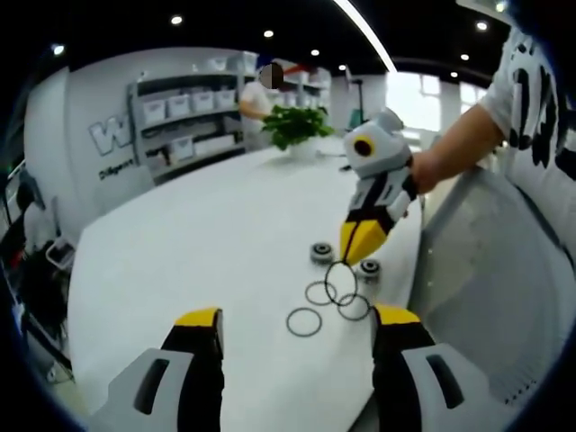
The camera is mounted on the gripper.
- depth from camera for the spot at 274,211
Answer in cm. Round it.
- Approximately 49 cm.
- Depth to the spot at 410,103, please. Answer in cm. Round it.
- Approximately 333 cm.
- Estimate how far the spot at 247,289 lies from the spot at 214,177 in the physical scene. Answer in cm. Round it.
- Approximately 73 cm.
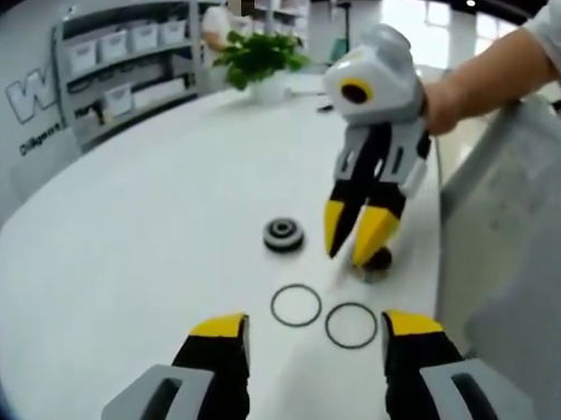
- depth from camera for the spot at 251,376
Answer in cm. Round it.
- Approximately 15 cm.
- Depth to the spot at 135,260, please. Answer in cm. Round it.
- Approximately 25 cm.
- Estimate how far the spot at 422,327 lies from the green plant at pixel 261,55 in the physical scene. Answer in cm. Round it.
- Approximately 87 cm.
